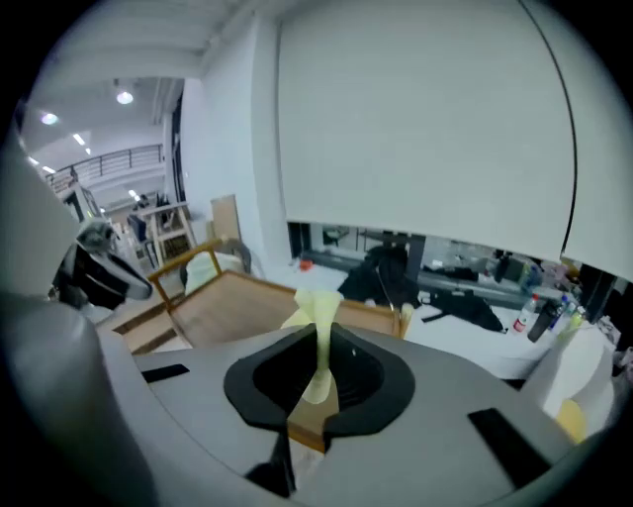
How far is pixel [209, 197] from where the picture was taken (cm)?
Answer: Looks like 134.5 cm.
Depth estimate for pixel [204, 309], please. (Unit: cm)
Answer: It's roughly 36.4 cm from the lens.
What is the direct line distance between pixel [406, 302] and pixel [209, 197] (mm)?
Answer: It comes to 1981 mm.
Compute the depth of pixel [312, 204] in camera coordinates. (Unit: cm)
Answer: I'd estimate 91.2 cm.
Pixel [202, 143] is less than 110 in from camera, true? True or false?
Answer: True
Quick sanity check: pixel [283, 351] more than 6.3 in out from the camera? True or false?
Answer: False
